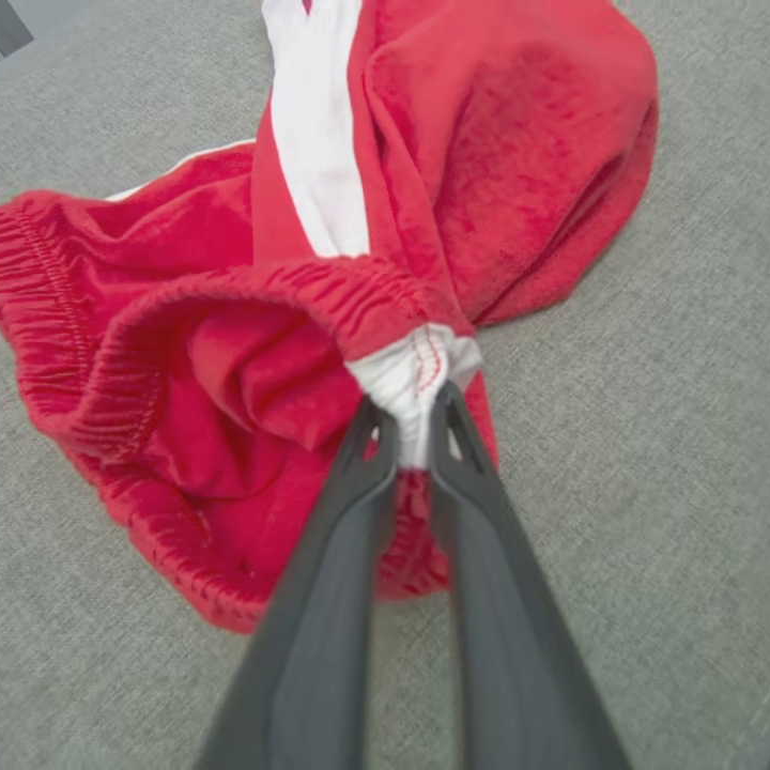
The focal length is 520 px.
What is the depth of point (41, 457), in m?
0.16
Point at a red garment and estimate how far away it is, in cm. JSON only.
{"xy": [265, 290], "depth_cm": 9.6}
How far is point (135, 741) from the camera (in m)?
0.13
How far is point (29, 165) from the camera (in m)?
0.23
